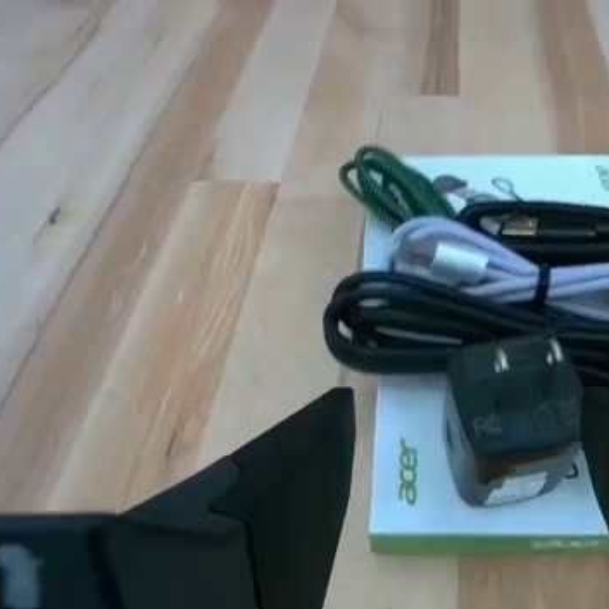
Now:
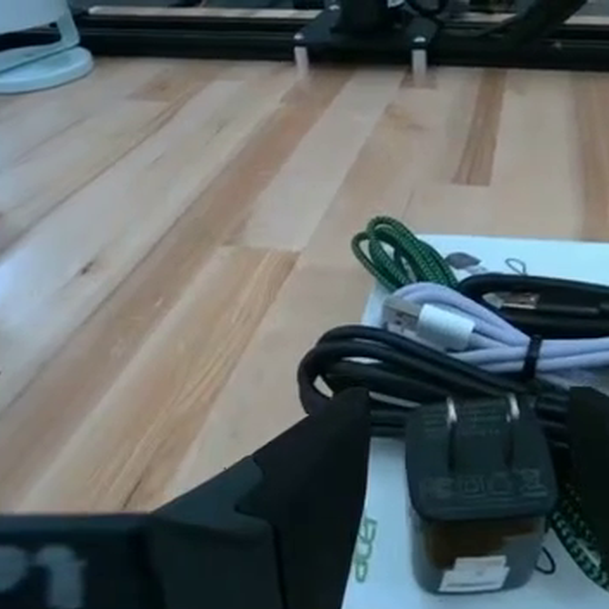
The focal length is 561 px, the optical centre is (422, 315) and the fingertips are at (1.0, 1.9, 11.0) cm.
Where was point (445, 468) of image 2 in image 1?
[492, 406]
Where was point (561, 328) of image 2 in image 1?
[562, 253]
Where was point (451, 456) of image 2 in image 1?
[496, 395]
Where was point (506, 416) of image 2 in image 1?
[547, 357]
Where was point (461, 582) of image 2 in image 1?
[505, 495]
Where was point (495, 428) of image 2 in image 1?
[532, 365]
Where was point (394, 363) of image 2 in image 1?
[418, 304]
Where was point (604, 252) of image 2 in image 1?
[585, 165]
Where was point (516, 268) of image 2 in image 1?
[503, 188]
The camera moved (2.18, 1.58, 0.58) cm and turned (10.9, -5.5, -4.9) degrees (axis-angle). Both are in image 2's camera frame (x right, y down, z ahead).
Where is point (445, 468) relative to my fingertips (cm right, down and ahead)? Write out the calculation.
In image 1: (492, 406)
Lens distortion: small
With the camera's turn undone = (492, 406) rotated by (-10.9, 5.5, 4.9) degrees = (539, 532)
Shift in x = 539 - 445 = 94 px
Pixels from centre = 539 - 422 = 117 px
Depth = (focal length × move right - pixels from centre × move ahead) / shift = (561 × 2.18 - 117 × 0.58) / 94 = (1222.98 - 67.86) / 94 = 1155.12 / 94 = 12.3 cm
Right of the camera = (x - centre x) × depth / focal length = (445 - 422) × 12.3 / 561 = 0.5 cm
Down from the camera = (y - centre y) × depth / focal length = (468 - 315) × 12.3 / 561 = 3.4 cm
From the fingertips = (right, down, depth) - fingertips = (0.5, 3.4, 12.3) - (1.0, 1.9, 11.0) = (-0.5, 1.5, 1.3) cm
Between the fingers? maybe
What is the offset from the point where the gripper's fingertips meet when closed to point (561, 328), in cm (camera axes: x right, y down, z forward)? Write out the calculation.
In image 1: (562, 253)
Lens distortion: small
With the camera's turn undone = (562, 253) rotated by (-10.9, 5.5, 4.9) degrees = (621, 375)
Shift in x = 621 - 561 = 60 px
Pixels from centre = 621 - 422 = 199 px
Depth = (focal length × move right - pixels from centre × move ahead) / shift = (561 × 2.18 - 199 × 0.58) / 60 = (1222.98 - 115.42) / 60 = 1107.56 / 60 = 18.5 cm
Right of the camera = (x - centre x) × depth / focal length = (561 - 422) × 18.5 / 561 = 4.6 cm
Down from the camera = (y - centre y) × depth / focal length = (328 - 315) × 18.5 / 561 = 0.4 cm
From the fingertips = (right, down, depth) - fingertips = (4.6, 0.4, 18.5) - (1.0, 1.9, 11.0) = (3.6, -1.5, 7.5) cm
Between the fingers? no
